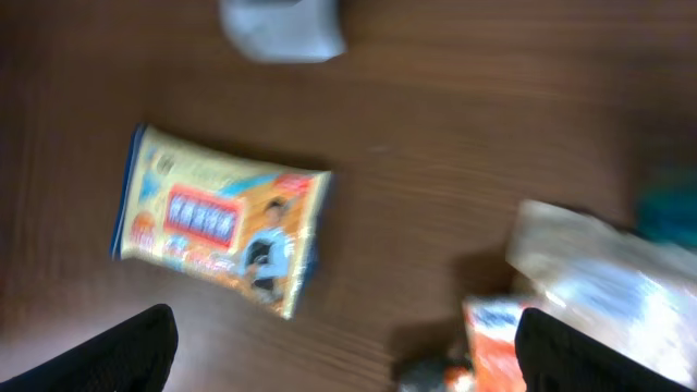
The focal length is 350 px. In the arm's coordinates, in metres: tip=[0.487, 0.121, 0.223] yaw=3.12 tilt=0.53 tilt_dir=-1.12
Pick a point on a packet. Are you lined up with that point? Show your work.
Packet: pixel (219, 210)
Where the gripper would land: (411, 243)
Offset right in the picture: about -0.172 m
Offset up in the picture: about 0.028 m
Picture right, in the arm's axes = (cos(yaw), sin(yaw)) = (cos(3.12), sin(3.12)) = (-1.000, 0.022)
Picture up, in the arm's axes = (-sin(yaw), cos(yaw)) = (-0.022, -1.000)
Move = offset right * picture right + offset up * picture up = -0.172 * (-1.000, 0.022) + 0.028 * (-0.022, -1.000) = (0.171, -0.032) m
Goal = tip + move = (0.487, 0.121) + (0.171, -0.032) = (0.658, 0.089) m
Distance to move = sqrt(0.171^2 + (-0.032)^2) = 0.174 m
Lined up (within 0.02 m)? 0.174 >= 0.02, so no
